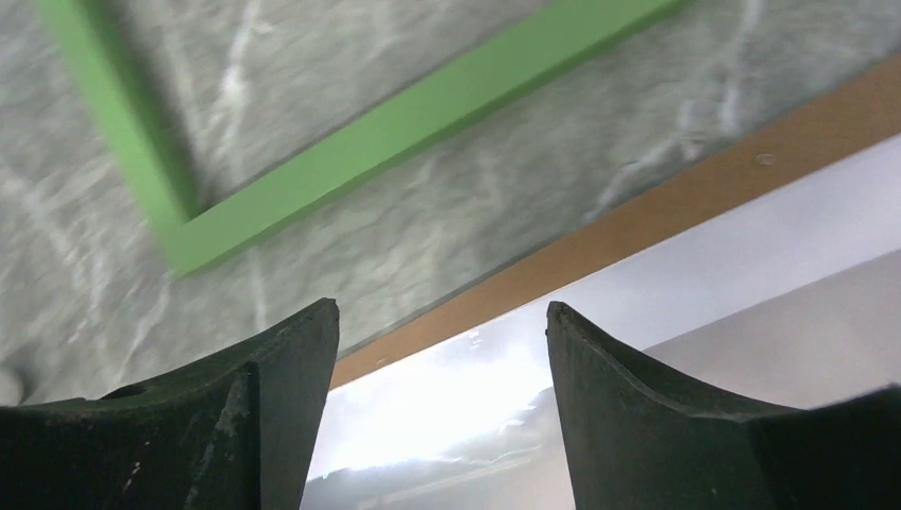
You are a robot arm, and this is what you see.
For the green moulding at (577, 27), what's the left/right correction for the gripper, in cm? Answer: Right by 4.8 centimeters.
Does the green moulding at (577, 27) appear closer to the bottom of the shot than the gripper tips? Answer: No.
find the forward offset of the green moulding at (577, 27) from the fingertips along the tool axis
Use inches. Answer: Approx. 3.4 inches.
